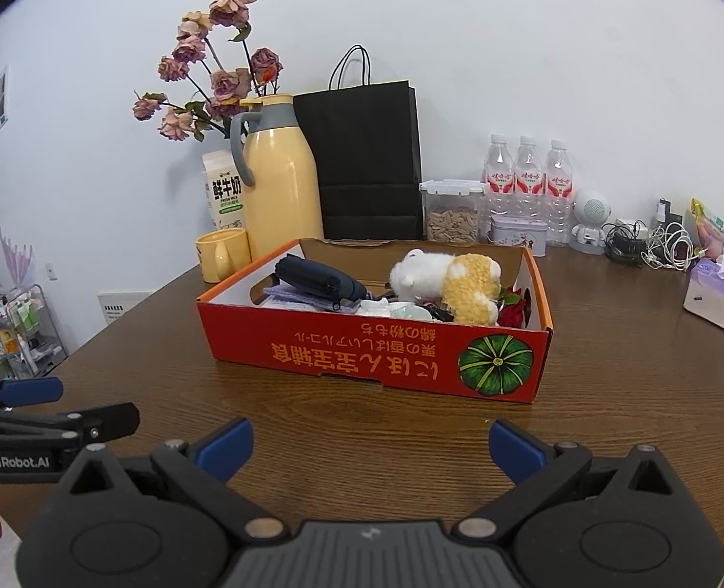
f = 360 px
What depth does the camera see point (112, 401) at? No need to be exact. 31 centimeters or so.
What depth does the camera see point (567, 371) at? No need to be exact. 31 centimeters or so.
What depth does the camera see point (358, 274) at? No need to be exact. 53 centimeters or so.
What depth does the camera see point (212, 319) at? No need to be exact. 35 centimeters or so.
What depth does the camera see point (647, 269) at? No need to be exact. 56 centimeters or so.
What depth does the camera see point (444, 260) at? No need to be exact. 38 centimeters or so.
